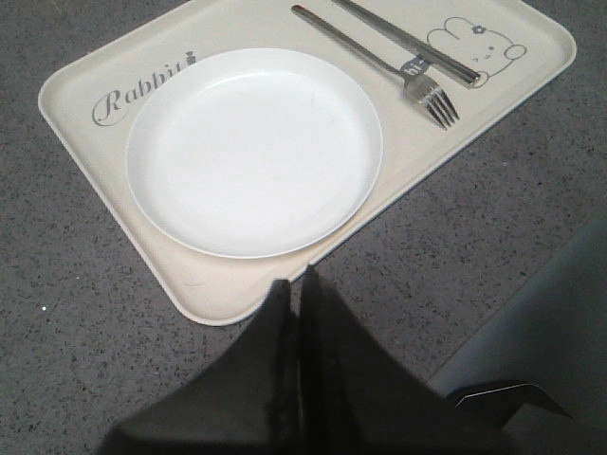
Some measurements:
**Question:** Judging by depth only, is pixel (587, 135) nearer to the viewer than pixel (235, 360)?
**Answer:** no

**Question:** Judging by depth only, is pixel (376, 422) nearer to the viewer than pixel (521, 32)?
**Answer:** yes

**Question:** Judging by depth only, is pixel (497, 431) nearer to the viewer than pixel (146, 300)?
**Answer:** yes

